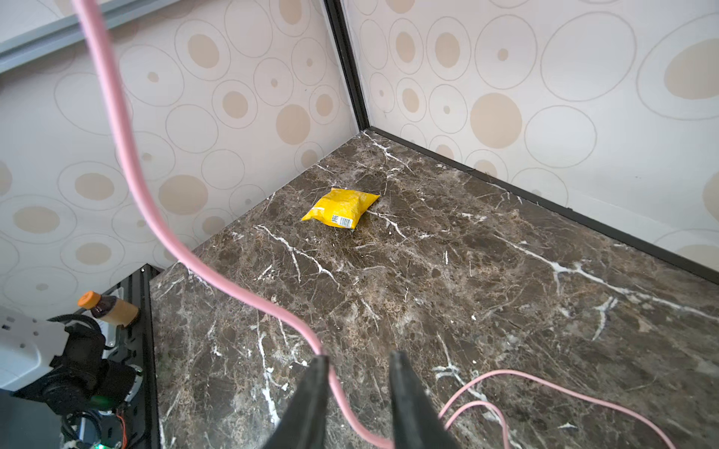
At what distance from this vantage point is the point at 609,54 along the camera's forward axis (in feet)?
1.039

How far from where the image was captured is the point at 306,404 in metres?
0.070

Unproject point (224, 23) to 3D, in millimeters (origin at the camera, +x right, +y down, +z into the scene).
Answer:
(-291, -400, 541)

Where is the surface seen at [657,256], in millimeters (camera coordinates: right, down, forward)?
(427, 46, 360)

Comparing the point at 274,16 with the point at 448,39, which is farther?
the point at 274,16

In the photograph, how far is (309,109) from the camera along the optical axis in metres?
0.737

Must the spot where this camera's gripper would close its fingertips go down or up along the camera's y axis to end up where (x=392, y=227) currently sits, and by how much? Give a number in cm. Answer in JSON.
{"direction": "up", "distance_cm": 3.9}

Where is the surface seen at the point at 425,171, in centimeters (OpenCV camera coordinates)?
(15.7, -11.1, 59.7)

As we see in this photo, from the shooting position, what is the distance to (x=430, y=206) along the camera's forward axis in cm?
52.6

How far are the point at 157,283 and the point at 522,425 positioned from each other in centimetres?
74.2

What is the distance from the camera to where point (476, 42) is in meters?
0.435

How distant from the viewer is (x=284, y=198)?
26.82 inches

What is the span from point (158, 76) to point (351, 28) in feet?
1.512

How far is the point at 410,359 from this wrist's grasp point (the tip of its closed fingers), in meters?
0.304

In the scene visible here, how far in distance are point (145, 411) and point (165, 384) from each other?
0.038 m

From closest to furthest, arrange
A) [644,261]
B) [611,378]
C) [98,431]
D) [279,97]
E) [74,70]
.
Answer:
[611,378] < [644,261] < [98,431] < [74,70] < [279,97]

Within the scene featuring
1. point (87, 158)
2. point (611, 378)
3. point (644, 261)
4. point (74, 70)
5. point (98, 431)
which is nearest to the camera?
point (611, 378)

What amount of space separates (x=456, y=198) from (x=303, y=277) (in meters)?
0.344

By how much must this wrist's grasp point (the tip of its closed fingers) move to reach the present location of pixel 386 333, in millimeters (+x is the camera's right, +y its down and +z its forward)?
(43, 110, 294)

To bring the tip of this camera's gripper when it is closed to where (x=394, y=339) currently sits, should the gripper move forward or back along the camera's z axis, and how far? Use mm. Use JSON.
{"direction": "forward", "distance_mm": 286}

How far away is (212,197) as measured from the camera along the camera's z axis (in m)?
0.685

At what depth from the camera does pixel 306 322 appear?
1.431 ft

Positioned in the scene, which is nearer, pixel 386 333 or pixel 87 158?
pixel 386 333

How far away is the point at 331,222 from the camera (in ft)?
1.665

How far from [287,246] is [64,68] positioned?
1.590ft

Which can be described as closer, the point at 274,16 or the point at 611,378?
the point at 611,378

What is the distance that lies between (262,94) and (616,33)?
66.2cm
